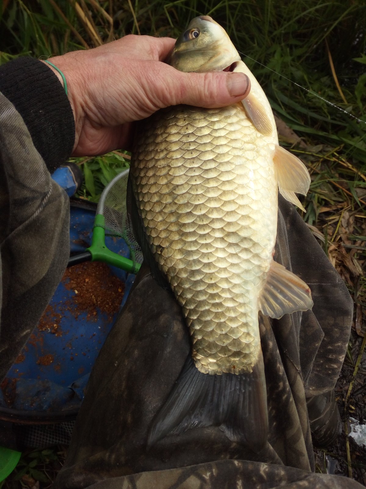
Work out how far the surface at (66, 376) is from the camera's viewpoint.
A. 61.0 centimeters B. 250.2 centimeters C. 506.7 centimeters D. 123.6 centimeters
A.
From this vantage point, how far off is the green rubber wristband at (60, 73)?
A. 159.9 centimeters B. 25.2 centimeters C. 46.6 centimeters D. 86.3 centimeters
C.
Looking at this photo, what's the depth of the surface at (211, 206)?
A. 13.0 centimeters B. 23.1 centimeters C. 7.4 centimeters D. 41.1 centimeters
D.
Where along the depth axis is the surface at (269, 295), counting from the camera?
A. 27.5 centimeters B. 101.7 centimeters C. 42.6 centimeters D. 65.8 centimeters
C.
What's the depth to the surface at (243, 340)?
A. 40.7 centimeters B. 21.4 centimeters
A.
